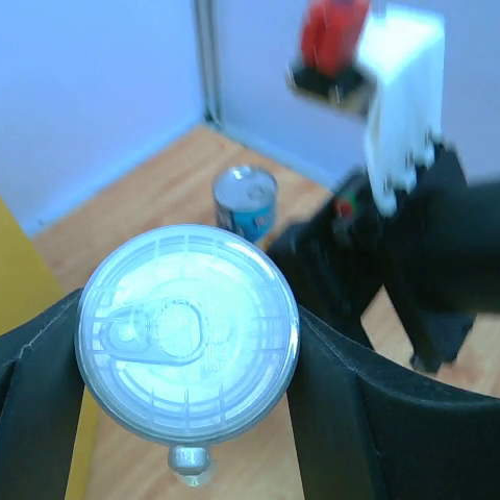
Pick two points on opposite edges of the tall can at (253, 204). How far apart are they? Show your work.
Physical span ≈ 7.9 cm
Edges: (215, 204), (276, 204)
Apparent span = 276 - 215 = 61 px
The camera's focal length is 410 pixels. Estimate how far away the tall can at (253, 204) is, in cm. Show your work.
Depth = focal length · physical span / apparent span = 410 · 7.9 / 61 = 53.1 cm
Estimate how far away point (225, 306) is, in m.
0.113
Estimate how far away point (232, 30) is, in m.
0.705
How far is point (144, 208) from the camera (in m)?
0.693
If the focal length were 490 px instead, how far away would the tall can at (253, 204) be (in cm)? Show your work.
Depth = focal length · physical span / apparent span = 490 · 7.9 / 61 = 63.5 cm
